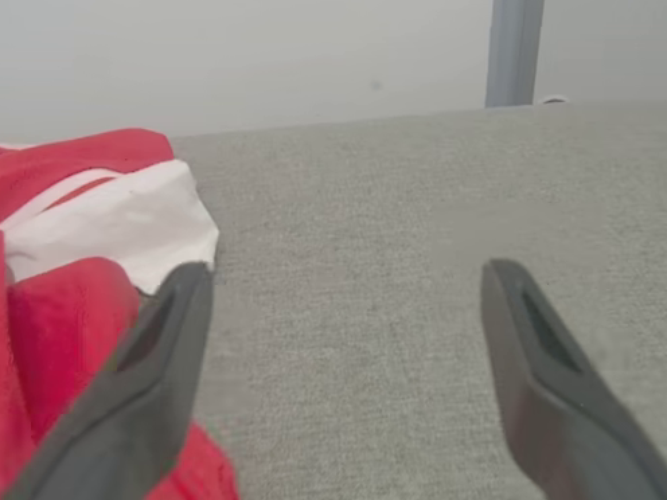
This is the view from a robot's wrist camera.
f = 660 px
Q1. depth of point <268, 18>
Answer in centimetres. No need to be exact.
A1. It's about 54 centimetres away.

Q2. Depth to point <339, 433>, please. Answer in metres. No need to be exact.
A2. About 0.23 metres.

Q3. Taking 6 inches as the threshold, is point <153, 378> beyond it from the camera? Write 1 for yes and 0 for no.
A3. 0

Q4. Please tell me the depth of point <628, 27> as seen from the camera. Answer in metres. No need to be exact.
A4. It's 0.61 metres away.

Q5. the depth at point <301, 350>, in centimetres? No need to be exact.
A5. Depth: 26 centimetres.

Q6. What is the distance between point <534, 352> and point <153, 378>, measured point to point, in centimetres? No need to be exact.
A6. ~5 centimetres

